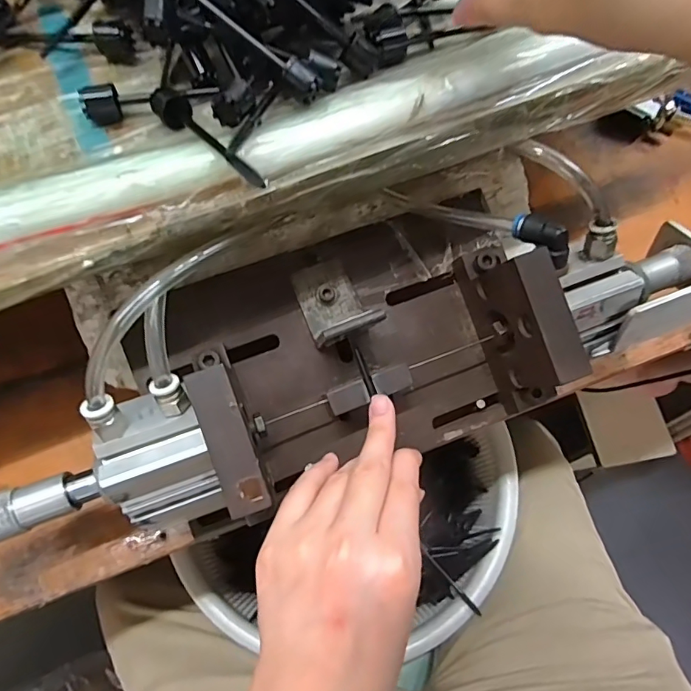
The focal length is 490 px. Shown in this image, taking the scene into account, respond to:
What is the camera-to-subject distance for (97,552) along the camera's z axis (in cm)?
29.0

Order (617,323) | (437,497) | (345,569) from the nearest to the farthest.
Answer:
(345,569) < (617,323) < (437,497)

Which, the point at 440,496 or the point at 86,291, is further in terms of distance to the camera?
the point at 440,496

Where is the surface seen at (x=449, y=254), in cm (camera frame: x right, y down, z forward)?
(6.7, -5.8, 32.0)

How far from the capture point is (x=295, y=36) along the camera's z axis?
0.265 m

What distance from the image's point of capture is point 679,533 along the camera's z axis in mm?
1044

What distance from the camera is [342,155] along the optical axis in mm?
232

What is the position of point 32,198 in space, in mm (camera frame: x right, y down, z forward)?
(-130, -61, 203)

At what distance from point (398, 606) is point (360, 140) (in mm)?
203

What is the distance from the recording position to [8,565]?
28.3cm

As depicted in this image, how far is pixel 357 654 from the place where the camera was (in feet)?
0.596

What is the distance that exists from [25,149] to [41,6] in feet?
0.312

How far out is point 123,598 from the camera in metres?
0.448

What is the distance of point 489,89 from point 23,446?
34.8 centimetres

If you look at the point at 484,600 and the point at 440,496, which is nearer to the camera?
the point at 484,600

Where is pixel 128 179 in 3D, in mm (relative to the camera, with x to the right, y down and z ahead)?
(-91, -70, 207)

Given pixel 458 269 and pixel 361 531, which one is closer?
pixel 361 531

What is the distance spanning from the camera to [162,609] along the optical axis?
44.1cm

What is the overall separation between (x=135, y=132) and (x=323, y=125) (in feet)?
0.302

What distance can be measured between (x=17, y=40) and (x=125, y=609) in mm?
449

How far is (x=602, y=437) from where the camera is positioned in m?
0.891

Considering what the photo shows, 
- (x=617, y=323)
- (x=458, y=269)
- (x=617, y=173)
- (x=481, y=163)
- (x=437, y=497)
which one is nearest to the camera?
(x=617, y=323)

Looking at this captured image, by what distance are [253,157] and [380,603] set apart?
0.636 ft
